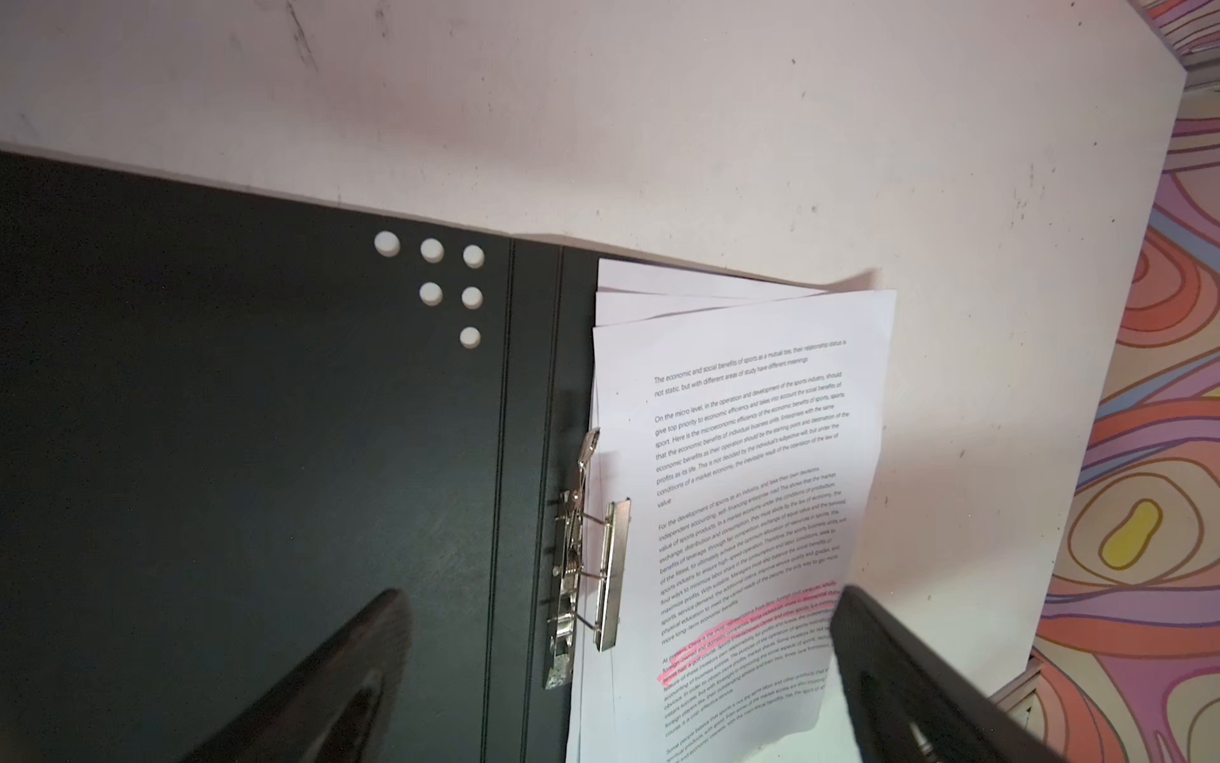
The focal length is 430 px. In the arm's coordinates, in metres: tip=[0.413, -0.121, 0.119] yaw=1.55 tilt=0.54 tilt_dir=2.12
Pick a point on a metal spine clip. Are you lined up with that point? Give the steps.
Metal spine clip: pixel (569, 522)
Where the gripper would land: (498, 458)
Error right in the picture ≈ 0.030 m
Error up in the picture ≈ -0.033 m
Picture right, in the arm's axes = (cos(yaw), sin(yaw)) = (cos(1.55), sin(1.55)) = (0.021, 1.000)
Picture up, in the arm's axes = (-sin(yaw), cos(yaw)) = (-1.000, 0.021)
Move = error right × picture right + error up × picture up = 0.030 × (0.021, 1.000) + (-0.033) × (-1.000, 0.021) = (0.034, 0.029) m
Goal = tip + move = (0.413, -0.121) + (0.034, 0.029) = (0.447, -0.092) m
Distance to move = √(0.034² + 0.029²) = 0.045 m
Lined up (within 0.02 m)? 0.045 ≥ 0.02, so no
